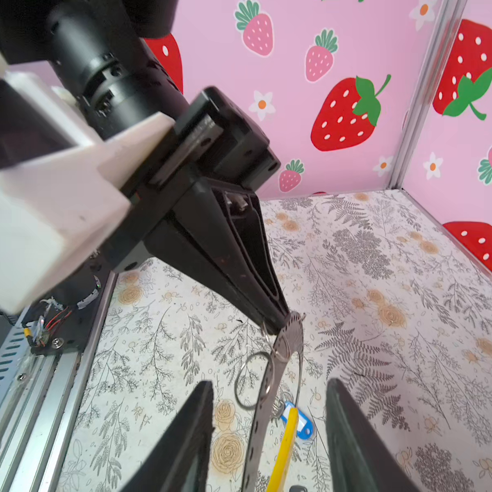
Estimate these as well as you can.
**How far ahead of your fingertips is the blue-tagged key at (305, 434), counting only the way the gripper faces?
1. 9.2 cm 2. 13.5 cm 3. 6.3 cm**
2.

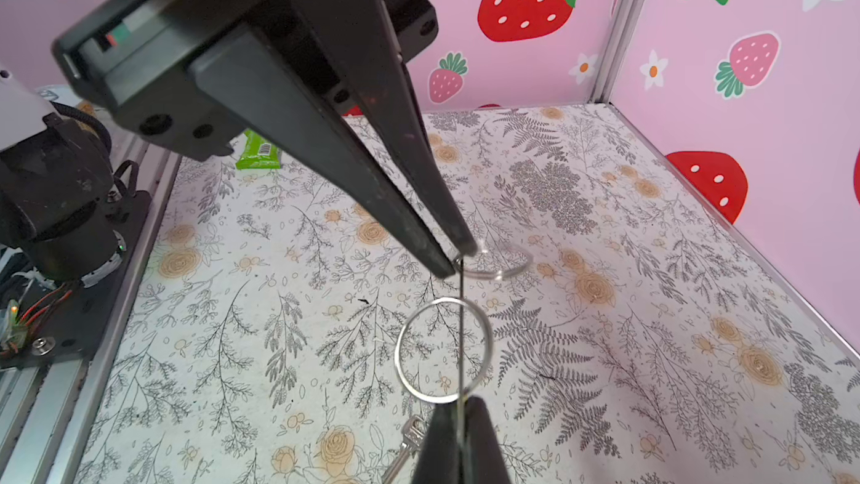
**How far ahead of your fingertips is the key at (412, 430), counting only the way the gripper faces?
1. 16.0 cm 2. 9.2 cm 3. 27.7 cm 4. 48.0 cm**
1.

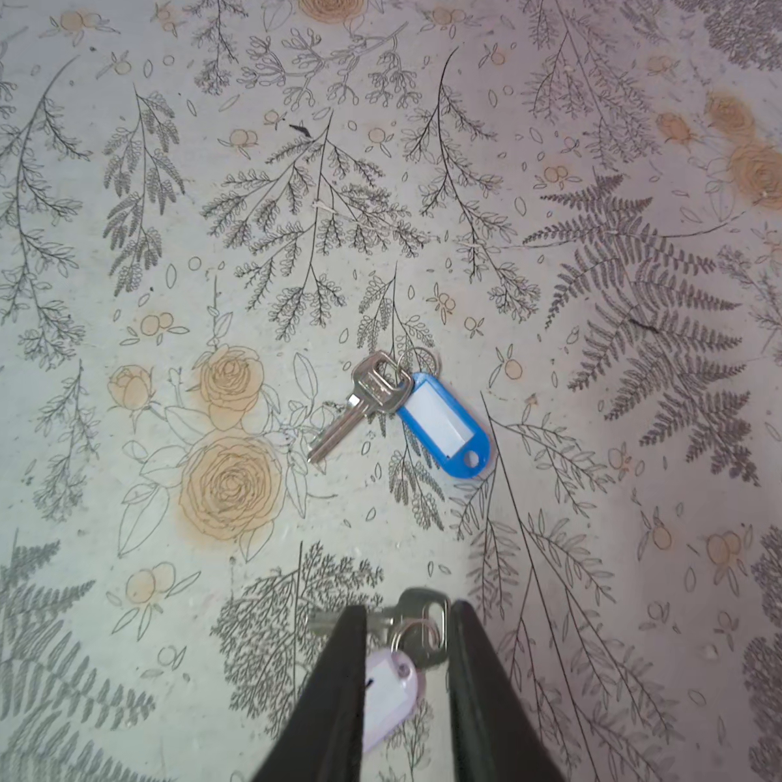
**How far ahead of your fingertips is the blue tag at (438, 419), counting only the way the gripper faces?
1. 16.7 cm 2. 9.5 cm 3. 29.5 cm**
2.

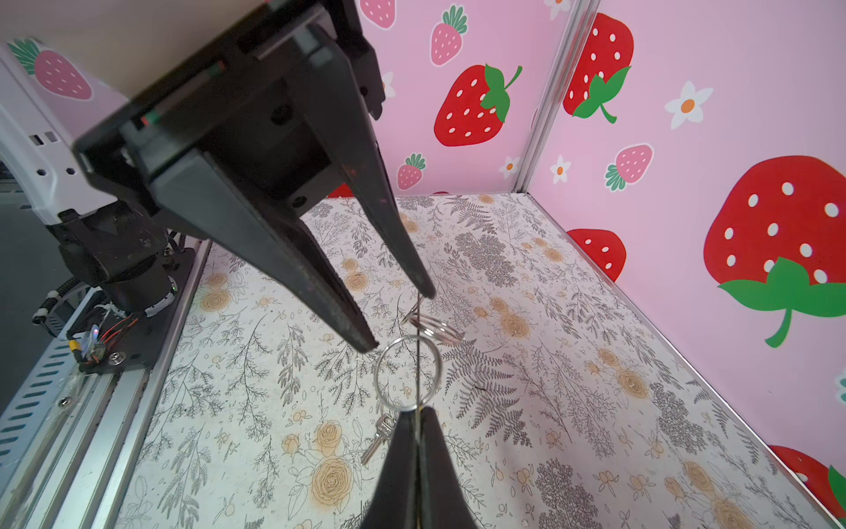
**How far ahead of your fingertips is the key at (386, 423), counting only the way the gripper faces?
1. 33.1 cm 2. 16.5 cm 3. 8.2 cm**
2.

